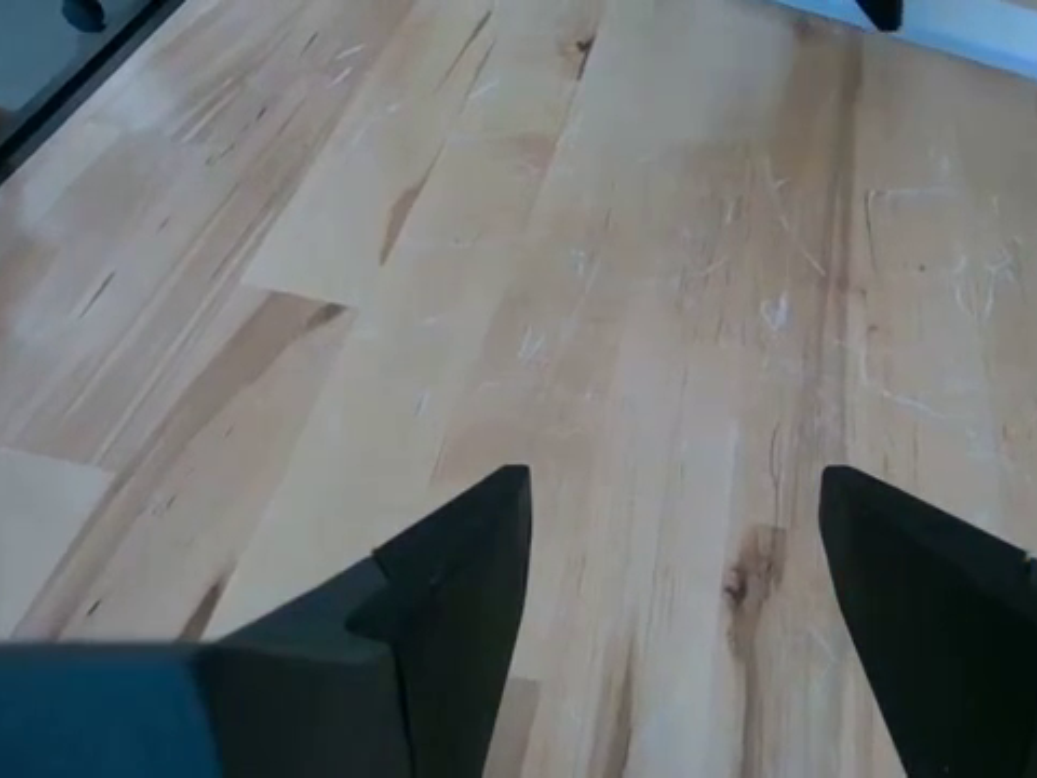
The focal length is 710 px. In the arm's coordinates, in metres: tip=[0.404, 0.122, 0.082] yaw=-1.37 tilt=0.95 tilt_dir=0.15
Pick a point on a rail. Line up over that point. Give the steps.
Rail: at (1035, 46)
Going straight down, the gripper lands at: (633, 654)
Error right in the picture: about 0.211 m
Error up in the picture: about 0.307 m
Picture right, in the arm's axes = (cos(yaw), sin(yaw)) = (cos(-1.37), sin(-1.37)) = (0.199, -0.980)
Picture up, in the arm's axes = (-sin(yaw), cos(yaw)) = (0.980, 0.199)
Move = error right * picture right + error up * picture up = 0.211 * (0.199, -0.980) + 0.307 * (0.980, 0.199) = (0.343, -0.146) m
New position = tip + move = (0.404, 0.122) + (0.343, -0.146) = (0.747, -0.024) m
Length of the move = sqrt(0.343^2 + (-0.146)^2) = 0.373 m
Already lined up (within 0.02 m)? 0.373 >= 0.02, so no
